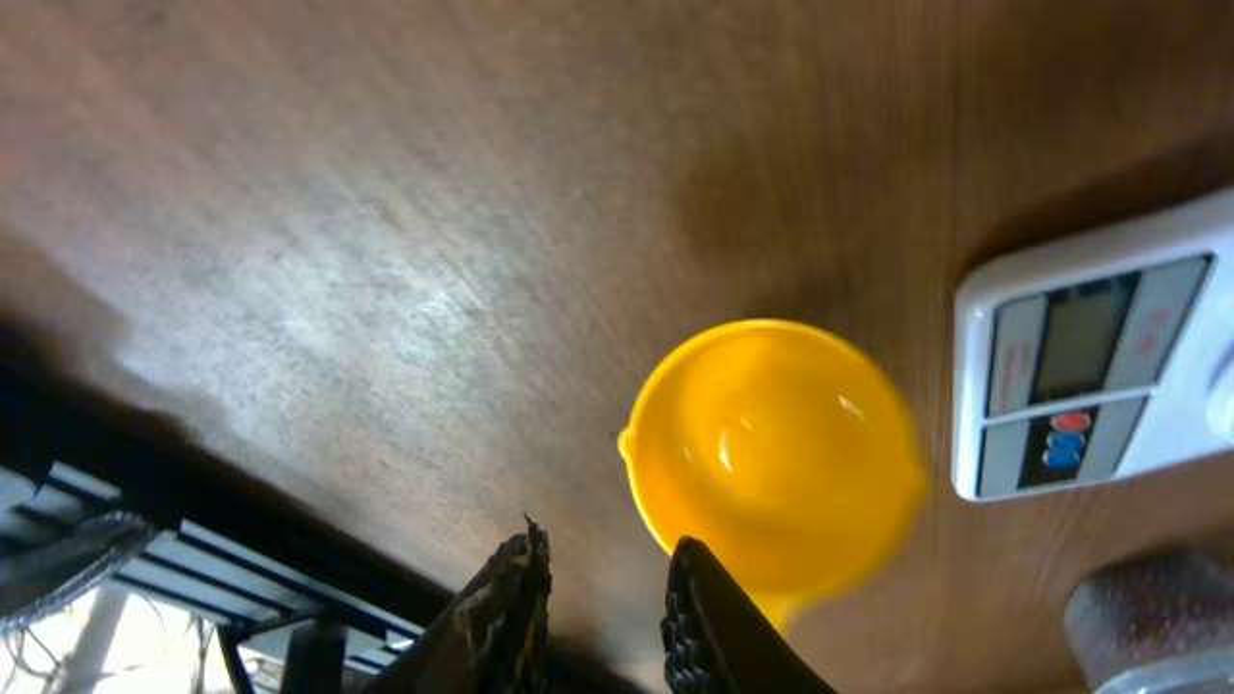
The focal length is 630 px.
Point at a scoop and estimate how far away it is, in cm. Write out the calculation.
Pixel: (768, 440)
Edges: (652, 375), (898, 545)
Apparent span = √((898 − 652)² + (545 − 375)²) = 299 px
Real span ≈ 7.1 cm
Depth = focal length × real span / apparent span = 630 × 7.1 / 299 = 15.0 cm
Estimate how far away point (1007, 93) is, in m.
0.152
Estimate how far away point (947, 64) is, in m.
0.145
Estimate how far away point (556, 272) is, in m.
0.176
